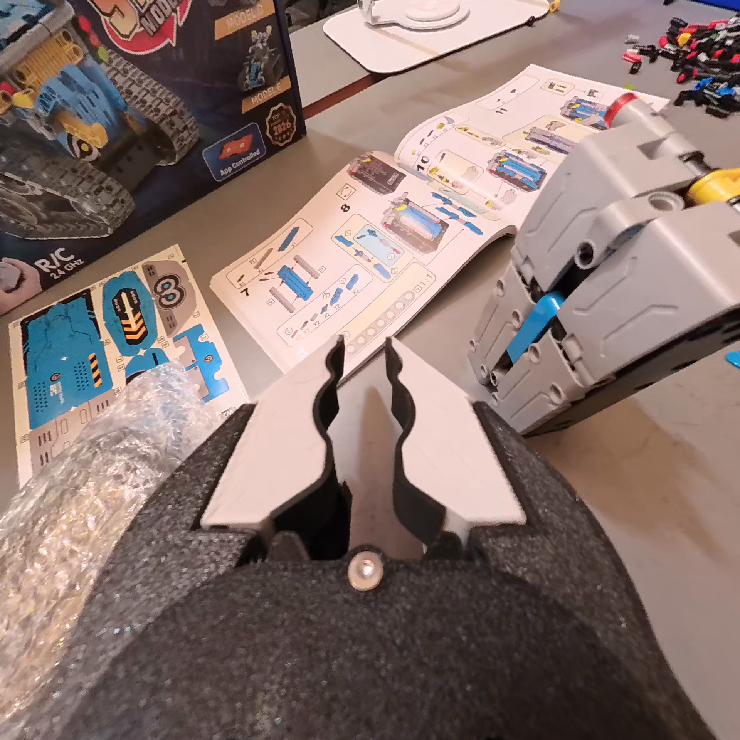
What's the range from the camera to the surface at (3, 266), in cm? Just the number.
21.0
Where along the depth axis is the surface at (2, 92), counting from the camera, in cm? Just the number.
16.2
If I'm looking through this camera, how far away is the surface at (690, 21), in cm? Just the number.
30.9
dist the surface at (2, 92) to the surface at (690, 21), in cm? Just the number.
56.7
